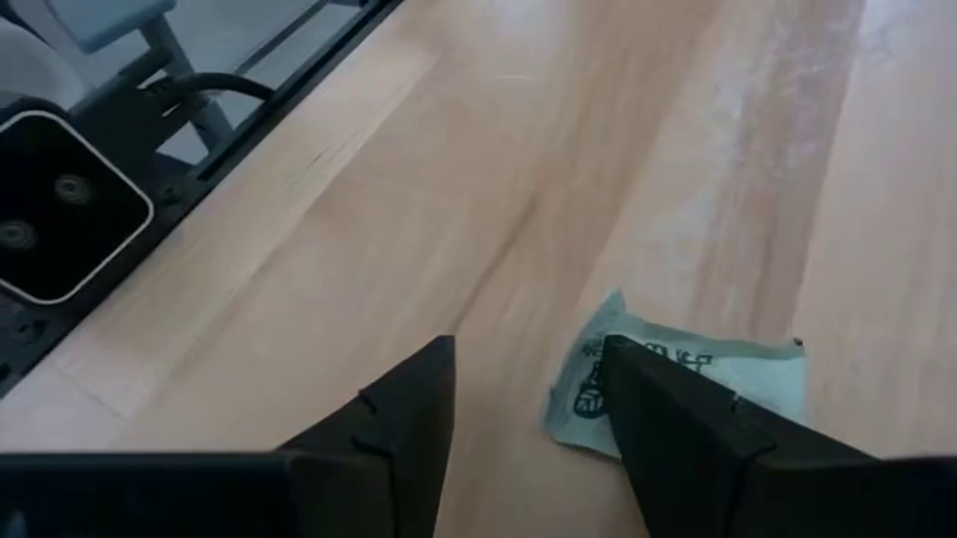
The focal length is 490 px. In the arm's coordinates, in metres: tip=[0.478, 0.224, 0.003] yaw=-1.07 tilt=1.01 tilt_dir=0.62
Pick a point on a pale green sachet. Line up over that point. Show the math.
Pale green sachet: pixel (760, 380)
Spot straight below the gripper: (533, 368)
Error right in the image ≈ 0.049 m
Error up in the image ≈ -0.007 m
Image right, in the arm's axes = (cos(yaw), sin(yaw)) = (cos(-1.07), sin(-1.07)) = (0.480, -0.877)
Image up, in the arm's axes = (-sin(yaw), cos(yaw)) = (0.877, 0.480)
Move = error right · image right + error up · image up = 0.049 · (0.480, -0.877) + (-0.007) · (0.877, 0.480) = (0.017, -0.046) m
Goal = tip + move = (0.478, 0.224) + (0.017, -0.046) = (0.495, 0.178) m
Distance to move = √(0.017² + (-0.046)²) = 0.049 m
Lined up already (within 0.02 m)? 0.049 ≥ 0.02, so no
